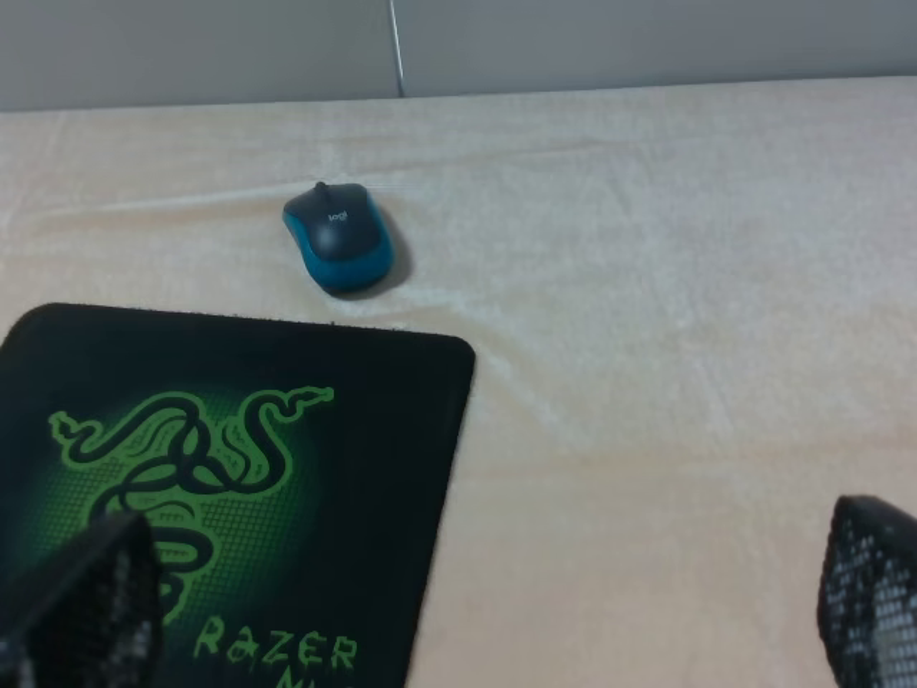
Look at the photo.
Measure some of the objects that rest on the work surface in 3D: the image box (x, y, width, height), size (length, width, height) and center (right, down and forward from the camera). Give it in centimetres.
1. blue black computer mouse: [284, 182, 110, 110]; [6.7, 5.3, 3.9]; [-7.1, -6.2, 52.8] cm

